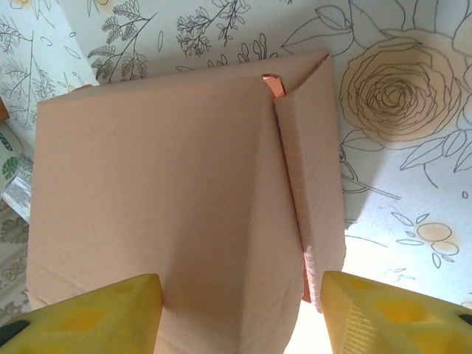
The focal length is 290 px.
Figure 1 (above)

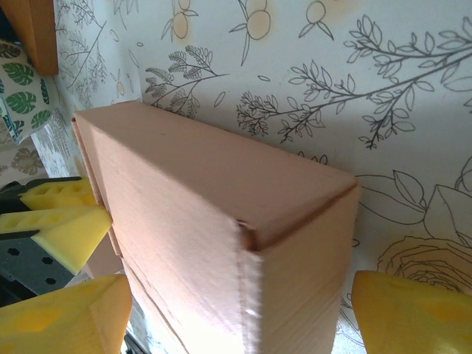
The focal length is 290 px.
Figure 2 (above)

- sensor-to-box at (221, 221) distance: 7.2 centimeters.
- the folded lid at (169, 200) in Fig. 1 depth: 9.5 centimeters.
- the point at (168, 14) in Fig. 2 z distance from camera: 13.3 centimeters.
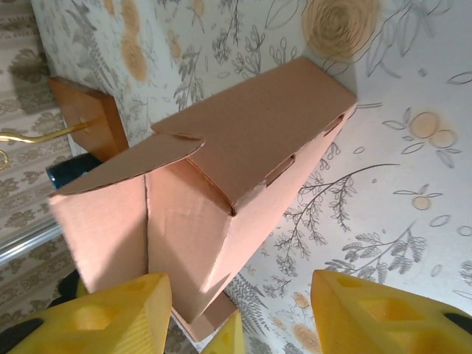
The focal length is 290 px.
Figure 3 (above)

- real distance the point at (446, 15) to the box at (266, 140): 8.5 centimeters.
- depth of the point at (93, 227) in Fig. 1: 12.4 centimeters.
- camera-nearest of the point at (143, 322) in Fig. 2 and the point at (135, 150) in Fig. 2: The point at (135, 150) in Fig. 2.
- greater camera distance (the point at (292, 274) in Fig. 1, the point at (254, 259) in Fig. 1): The point at (292, 274) in Fig. 1.
